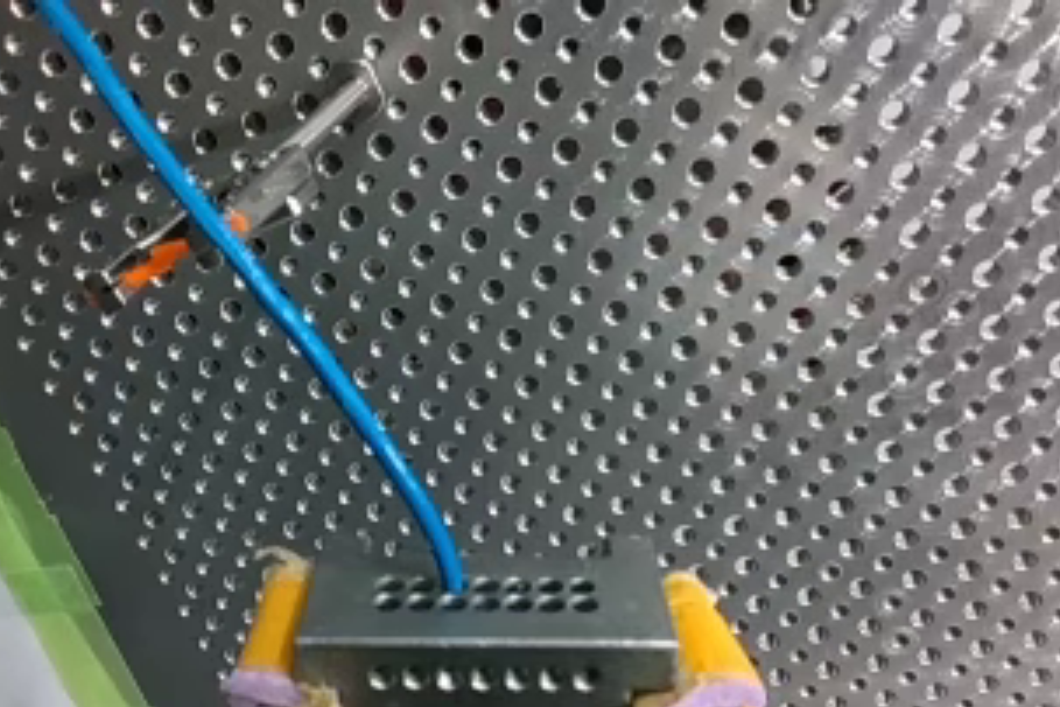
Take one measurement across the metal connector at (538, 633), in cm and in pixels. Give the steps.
Physical size ≈ 4.0 cm
Endpoints: (298, 637), (673, 632)
Size in the image = √((673 - 298)² + (637 - 632)²) = 375 px
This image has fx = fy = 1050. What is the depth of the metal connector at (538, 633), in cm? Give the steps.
Depth = focal length · physical size / size in the image = 1050 · 4.0 / 375 = 11.2 cm
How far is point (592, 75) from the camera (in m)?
0.337
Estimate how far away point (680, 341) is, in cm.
38.4
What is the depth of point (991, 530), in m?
0.398
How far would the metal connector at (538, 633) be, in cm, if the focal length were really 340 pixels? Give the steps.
Depth = focal length · physical size / size in the image = 340 · 4.0 / 375 = 3.6 cm
